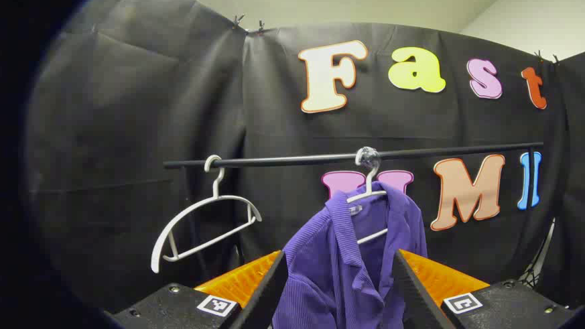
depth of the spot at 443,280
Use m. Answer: Maybe 0.079 m.
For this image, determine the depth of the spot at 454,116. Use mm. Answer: Roughly 555 mm from the viewpoint.
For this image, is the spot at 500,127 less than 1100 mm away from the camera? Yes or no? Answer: yes
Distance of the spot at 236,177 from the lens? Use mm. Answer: It's roughly 767 mm from the lens.
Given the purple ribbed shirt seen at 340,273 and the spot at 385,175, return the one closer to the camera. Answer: Going with the purple ribbed shirt seen at 340,273.
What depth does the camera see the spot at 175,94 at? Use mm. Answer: It's roughly 519 mm from the lens.
